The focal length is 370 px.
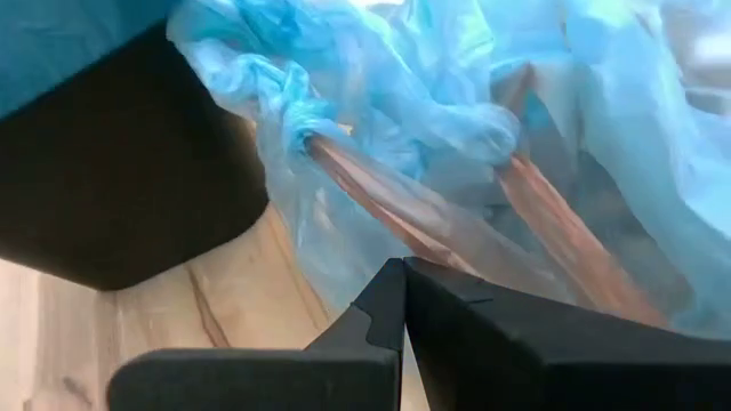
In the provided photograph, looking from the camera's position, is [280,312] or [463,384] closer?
[463,384]

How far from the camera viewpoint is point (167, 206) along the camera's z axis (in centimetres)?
21.2

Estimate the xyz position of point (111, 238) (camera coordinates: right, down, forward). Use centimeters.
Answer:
(-14.7, 1.7, 21.1)

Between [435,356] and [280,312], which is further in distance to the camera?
[280,312]

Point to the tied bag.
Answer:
[457, 137]

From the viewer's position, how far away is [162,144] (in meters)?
0.18

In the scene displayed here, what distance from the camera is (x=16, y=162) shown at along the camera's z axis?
0.515 ft

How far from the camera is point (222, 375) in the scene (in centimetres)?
3.5

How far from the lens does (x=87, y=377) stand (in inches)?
8.56

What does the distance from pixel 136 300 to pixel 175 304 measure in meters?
0.03

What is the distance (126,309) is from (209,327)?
66mm

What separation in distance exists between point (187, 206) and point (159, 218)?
0.02 metres

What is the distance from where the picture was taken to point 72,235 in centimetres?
19.9

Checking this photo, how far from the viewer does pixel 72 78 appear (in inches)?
5.56

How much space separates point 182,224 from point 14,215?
76 mm

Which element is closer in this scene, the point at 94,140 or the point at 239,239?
the point at 94,140

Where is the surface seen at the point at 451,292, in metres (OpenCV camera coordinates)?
(0.016, 0.016, 0.068)

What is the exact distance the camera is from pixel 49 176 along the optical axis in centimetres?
16.8
